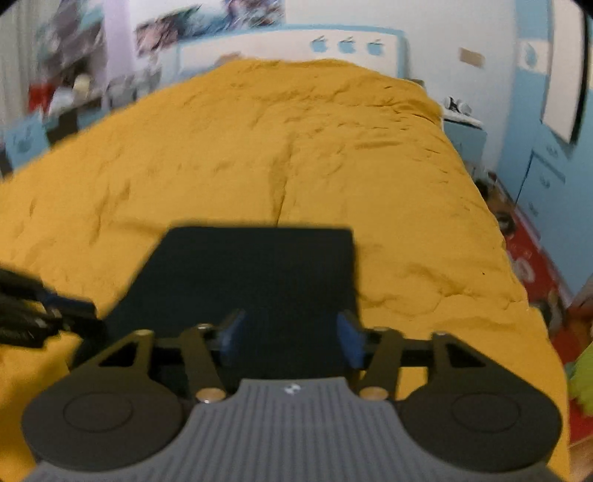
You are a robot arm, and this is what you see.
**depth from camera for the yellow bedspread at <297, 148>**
586 millimeters

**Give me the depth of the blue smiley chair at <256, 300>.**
Not in the image

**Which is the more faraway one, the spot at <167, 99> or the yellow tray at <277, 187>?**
Yellow tray not found

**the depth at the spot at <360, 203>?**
404 millimeters

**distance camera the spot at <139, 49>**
1585 millimeters

